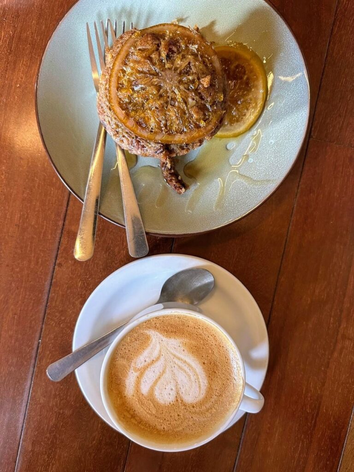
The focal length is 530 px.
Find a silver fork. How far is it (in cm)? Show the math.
Location: (96, 176)
Edges: (94, 23), (132, 255)
Size in the image = √((132 - 94)² + (255 - 23)²) = 235 px
Actual size ≈ 17.6 cm
Depth = focal length · actual size / size in the image = 530 · 17.6 / 235 = 39.7 cm
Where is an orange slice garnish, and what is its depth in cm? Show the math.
Location: (242, 88)
Edges: (240, 133), (241, 44)
Size in the image = √((241 - 240)² + (133 - 44)²) = 89 px
Actual size ≈ 6.9 cm
Depth = focal length · actual size / size in the image = 530 · 6.9 / 89 = 41.1 cm
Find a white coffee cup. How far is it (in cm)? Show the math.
Location: (162, 310)
Edges: (114, 340), (257, 412)
Size in the image = √((257 - 114)² + (412 - 340)²) = 160 px
Actual size ≈ 11.6 cm
Depth = focal length · actual size / size in the image = 530 · 11.6 / 160 = 38.4 cm
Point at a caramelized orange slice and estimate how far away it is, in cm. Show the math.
Location: (168, 85)
Edges: (133, 33), (203, 137)
Size in the image = √((203 - 133)² + (137 - 33)²) = 125 px
Actual size ≈ 8.8 cm
Depth = focal length · actual size / size in the image = 530 · 8.8 / 125 = 37.3 cm
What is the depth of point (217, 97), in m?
0.378
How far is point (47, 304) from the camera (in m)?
0.438
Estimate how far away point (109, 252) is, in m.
0.434
